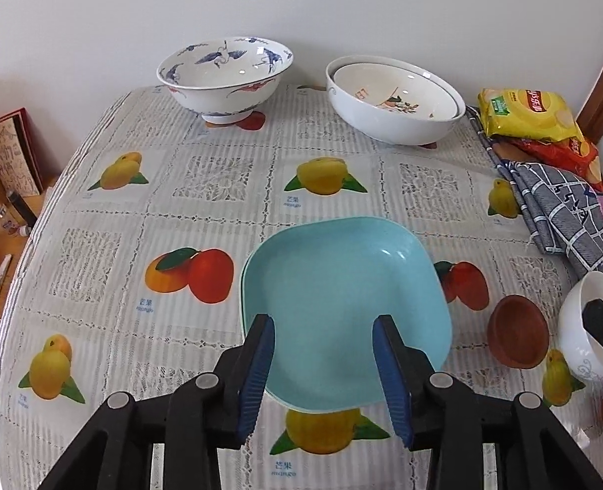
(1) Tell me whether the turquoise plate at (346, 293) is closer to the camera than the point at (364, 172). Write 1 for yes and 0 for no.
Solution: 1
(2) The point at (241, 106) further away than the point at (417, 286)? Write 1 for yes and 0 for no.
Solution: 1
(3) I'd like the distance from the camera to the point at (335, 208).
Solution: 30.7 cm
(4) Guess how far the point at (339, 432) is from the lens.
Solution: 19.1 cm
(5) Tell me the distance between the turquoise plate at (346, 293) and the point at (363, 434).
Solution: 11.3 cm
